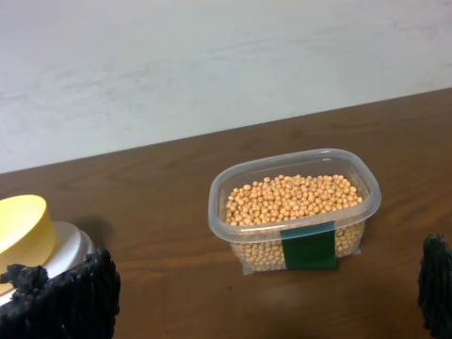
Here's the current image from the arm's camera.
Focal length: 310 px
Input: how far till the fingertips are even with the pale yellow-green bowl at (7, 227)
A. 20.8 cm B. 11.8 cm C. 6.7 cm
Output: A. 20.8 cm
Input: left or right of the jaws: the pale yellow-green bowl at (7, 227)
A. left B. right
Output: A. left
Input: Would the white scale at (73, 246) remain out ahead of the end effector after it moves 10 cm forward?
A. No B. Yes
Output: B. Yes
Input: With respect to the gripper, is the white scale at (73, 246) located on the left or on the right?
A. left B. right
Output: A. left
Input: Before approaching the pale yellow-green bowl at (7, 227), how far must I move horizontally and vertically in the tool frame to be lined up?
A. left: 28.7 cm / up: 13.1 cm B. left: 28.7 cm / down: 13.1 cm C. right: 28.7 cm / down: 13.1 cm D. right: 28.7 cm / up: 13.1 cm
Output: B. left: 28.7 cm / down: 13.1 cm
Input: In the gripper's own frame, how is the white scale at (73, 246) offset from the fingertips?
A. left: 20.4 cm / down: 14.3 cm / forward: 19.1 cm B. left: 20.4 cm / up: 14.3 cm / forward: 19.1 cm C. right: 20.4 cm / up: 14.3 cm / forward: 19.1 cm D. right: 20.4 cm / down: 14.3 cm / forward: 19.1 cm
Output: A. left: 20.4 cm / down: 14.3 cm / forward: 19.1 cm
